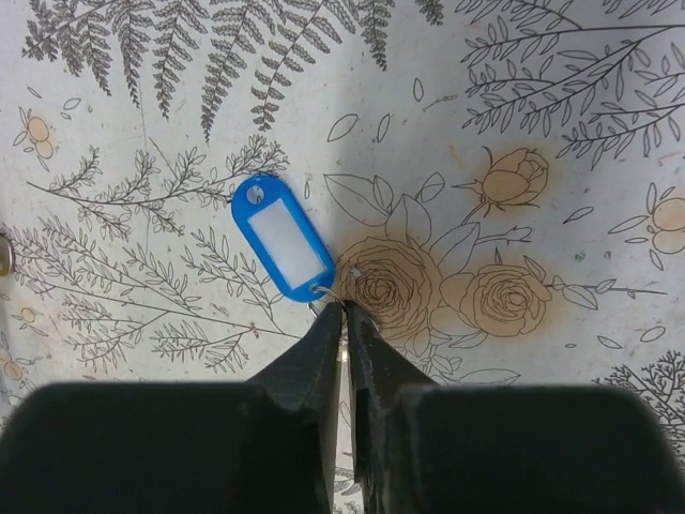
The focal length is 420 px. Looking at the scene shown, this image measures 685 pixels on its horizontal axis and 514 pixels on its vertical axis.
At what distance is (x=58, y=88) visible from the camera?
159 mm

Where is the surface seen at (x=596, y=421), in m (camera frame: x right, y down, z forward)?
(0.019, 0.012, 0.032)

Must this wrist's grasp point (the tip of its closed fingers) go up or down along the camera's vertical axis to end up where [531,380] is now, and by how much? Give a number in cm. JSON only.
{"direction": "down", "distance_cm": 2.2}

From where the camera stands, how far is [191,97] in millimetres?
145

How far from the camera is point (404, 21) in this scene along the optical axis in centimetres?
12.0

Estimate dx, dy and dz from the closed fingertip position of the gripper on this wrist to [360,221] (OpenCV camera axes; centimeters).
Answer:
(0.5, -3.2, -0.7)

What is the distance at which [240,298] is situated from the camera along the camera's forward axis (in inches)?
6.53

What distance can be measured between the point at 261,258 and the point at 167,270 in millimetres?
45

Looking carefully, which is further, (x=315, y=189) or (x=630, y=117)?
(x=315, y=189)

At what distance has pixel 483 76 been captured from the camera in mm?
119

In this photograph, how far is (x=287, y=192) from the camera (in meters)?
0.145

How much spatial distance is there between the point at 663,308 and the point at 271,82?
141 millimetres

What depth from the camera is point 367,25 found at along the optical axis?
12.3cm

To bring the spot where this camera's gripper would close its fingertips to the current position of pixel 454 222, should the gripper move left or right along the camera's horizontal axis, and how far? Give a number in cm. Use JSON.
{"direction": "right", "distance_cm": 3.5}

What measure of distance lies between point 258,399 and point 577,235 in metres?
0.121

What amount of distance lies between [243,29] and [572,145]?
0.107 metres

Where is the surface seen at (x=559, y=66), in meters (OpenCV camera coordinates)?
(0.058, -0.053, 0.113)

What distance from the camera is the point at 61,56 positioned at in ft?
0.505

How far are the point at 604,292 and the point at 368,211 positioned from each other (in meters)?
0.078

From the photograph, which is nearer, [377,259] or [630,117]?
[630,117]

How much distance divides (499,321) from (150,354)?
0.492 ft

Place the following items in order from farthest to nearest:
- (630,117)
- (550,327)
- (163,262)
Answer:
(163,262) → (550,327) → (630,117)

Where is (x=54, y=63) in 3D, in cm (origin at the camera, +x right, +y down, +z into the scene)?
(-11.0, -7.4, 15.6)

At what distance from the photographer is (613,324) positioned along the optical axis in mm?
130

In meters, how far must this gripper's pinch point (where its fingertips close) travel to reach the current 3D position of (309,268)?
0.021

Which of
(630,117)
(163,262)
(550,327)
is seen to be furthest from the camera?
(163,262)
